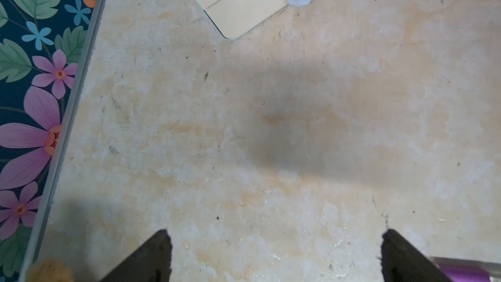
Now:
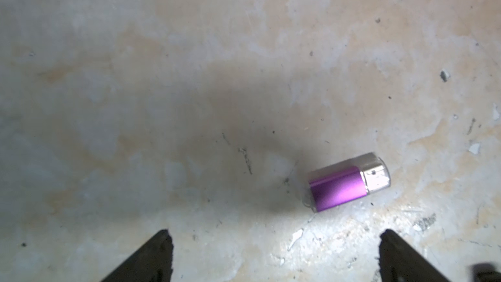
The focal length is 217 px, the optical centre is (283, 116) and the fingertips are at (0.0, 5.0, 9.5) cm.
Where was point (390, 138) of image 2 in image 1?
out of view
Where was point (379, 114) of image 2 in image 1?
out of view
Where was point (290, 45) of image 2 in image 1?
[441, 152]
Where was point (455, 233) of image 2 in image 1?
out of view
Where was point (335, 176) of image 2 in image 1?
[463, 270]
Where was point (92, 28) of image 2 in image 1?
[304, 99]
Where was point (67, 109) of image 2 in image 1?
[273, 142]
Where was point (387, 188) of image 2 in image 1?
out of view
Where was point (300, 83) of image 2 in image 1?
[444, 183]
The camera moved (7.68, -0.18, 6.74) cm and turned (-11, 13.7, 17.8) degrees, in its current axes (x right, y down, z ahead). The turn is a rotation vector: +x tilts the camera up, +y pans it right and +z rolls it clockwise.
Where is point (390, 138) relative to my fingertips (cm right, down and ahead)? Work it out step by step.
Match in image 1: out of view, so can't triangulate
Estimated depth: about 13.5 cm
Right of the camera = (x - centre x) * depth / focal length = (390 - 283) * 13.5 / 217 = 6.7 cm
Down from the camera = (y - centre y) * depth / focal length = (138 - 116) * 13.5 / 217 = 1.4 cm
Offset = (right, down, depth) - fingertips = (6.7, 1.4, 13.5) - (0.0, 5.0, 9.5) = (6.7, -3.6, 4.0) cm
Is that point where the fingertips would close? no
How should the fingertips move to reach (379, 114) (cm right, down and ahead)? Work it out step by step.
Match in image 1: out of view, so can't triangulate
Estimated depth: about 13.4 cm
Right of the camera = (x - centre x) * depth / focal length = (379 - 283) * 13.4 / 217 = 5.9 cm
Down from the camera = (y - centre y) * depth / focal length = (114 - 116) * 13.4 / 217 = -0.1 cm
Offset = (right, down, depth) - fingertips = (5.9, -0.1, 13.4) - (0.0, 5.0, 9.5) = (5.9, -5.1, 3.9) cm
Is that point where the fingertips would close? no
